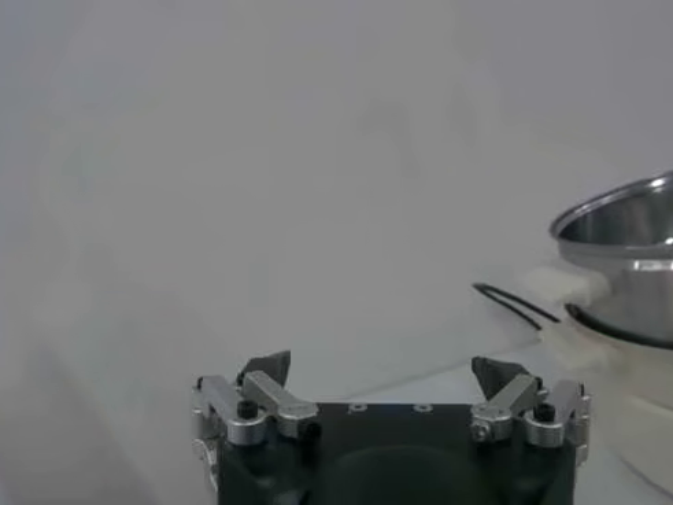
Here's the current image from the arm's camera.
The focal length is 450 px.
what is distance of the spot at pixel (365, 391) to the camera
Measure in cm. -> 68.3 cm.
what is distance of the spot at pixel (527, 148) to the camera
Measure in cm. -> 61.9 cm.
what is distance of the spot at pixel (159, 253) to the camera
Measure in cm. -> 65.3 cm.
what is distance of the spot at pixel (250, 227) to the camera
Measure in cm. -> 64.5 cm.
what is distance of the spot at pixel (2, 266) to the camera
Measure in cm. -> 66.0 cm.
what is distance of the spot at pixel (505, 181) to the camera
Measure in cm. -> 62.8 cm.
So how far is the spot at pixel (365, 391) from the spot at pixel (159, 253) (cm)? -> 36.3 cm.
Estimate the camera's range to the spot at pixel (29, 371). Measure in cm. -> 68.7 cm.
